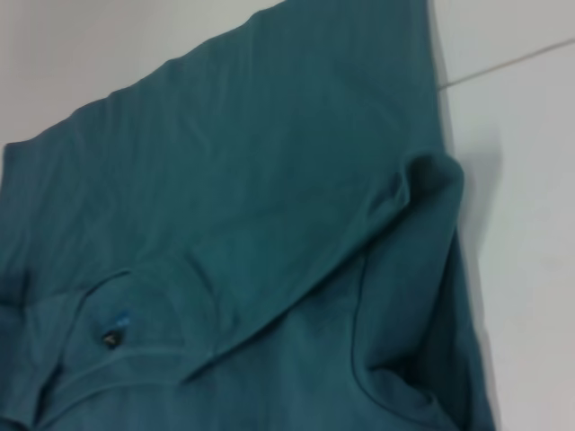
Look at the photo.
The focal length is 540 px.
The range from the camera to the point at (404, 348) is 11 inches.
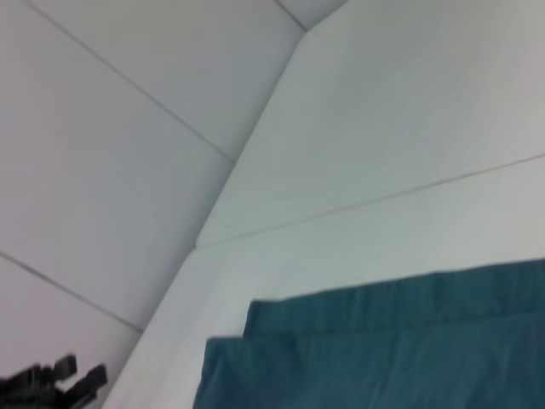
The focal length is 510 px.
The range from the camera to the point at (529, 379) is 13 inches.
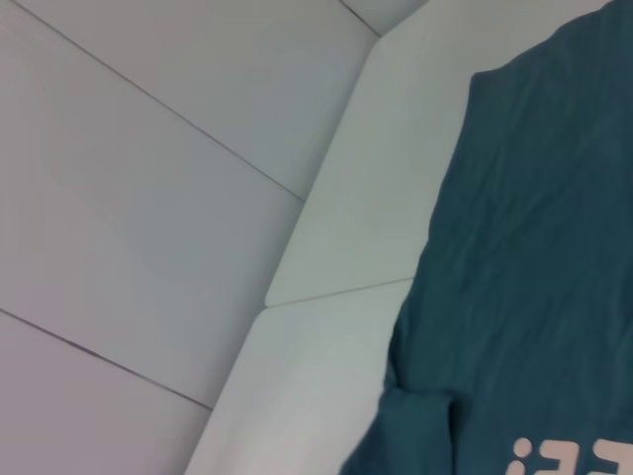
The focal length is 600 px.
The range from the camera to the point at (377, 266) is 28 inches.
